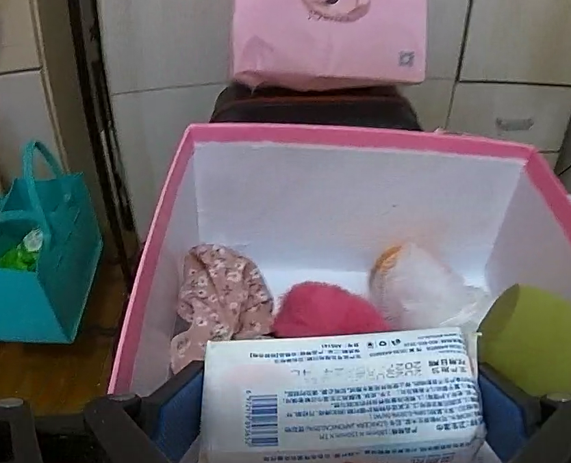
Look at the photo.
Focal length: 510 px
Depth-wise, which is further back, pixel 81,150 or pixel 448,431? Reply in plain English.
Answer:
Pixel 81,150, by depth.
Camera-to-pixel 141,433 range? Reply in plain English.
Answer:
That's 86 millimeters.
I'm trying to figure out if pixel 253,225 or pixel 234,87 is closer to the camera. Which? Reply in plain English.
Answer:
Pixel 253,225 is in front.
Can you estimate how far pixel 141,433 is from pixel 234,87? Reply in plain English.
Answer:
Roughly 846 millimeters.
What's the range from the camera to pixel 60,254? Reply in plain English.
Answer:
I'd estimate 845 millimeters.
